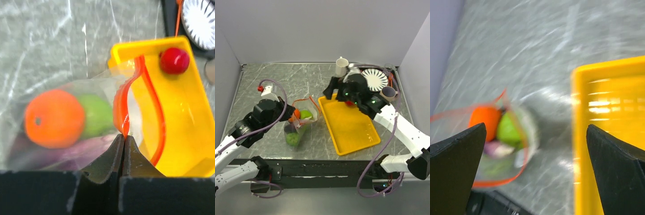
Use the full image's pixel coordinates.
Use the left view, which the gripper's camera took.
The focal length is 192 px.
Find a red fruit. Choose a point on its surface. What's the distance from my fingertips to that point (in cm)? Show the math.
Where the fingertips would meet: at (126, 139), depth ≈ 14.9 cm
Red fruit: at (174, 60), depth ≈ 48.3 cm
Ahead = object depth − fingertip depth = 48.3 − 14.9 = 33.4 cm
Right of the fingertips ≈ 10.8 cm
Down from the fingertips ≈ -16.0 cm
Distance = √(ahead² + right² + down²) = √(33.4² + 10.8² + (-16.0)²) = 38.6 cm
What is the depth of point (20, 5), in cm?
36.2
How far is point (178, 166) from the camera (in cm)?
52.1
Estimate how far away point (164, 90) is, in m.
0.530
